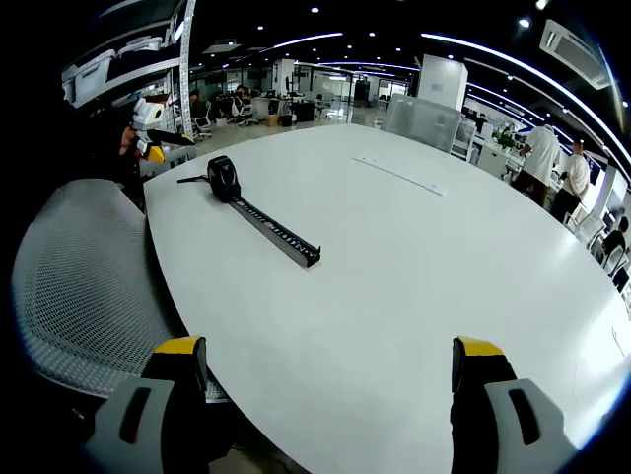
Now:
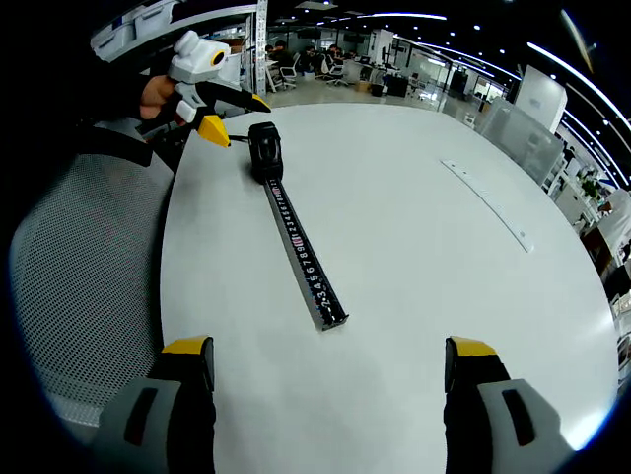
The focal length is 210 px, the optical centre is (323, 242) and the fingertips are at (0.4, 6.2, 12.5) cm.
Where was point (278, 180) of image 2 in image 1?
[239, 196]
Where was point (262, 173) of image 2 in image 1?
[225, 194]
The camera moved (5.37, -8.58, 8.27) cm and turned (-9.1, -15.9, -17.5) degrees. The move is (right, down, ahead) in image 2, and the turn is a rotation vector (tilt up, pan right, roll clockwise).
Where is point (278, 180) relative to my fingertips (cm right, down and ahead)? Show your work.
Same point in image 1: (239, 196)
Lens distortion: too large to triangulate
Depth by eye ≈ 30.9 cm
Right of the camera ≈ -6.9 cm
Down from the camera ≈ -9.6 cm
From the fingertips = (right, down, depth) - fingertips = (-6.9, -9.6, 30.9) - (0.4, 6.2, 12.5) = (-7.3, -15.8, 18.4) cm
Between the fingers? no
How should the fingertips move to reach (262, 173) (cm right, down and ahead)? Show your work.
Same point in image 1: (225, 194)
Lens distortion: too large to triangulate
Depth by eye ≈ 30.1 cm
Right of the camera ≈ -9.3 cm
Down from the camera ≈ -10.6 cm
From the fingertips = (right, down, depth) - fingertips = (-9.3, -10.6, 30.1) - (0.4, 6.2, 12.5) = (-9.7, -16.8, 17.6) cm
Between the fingers? no
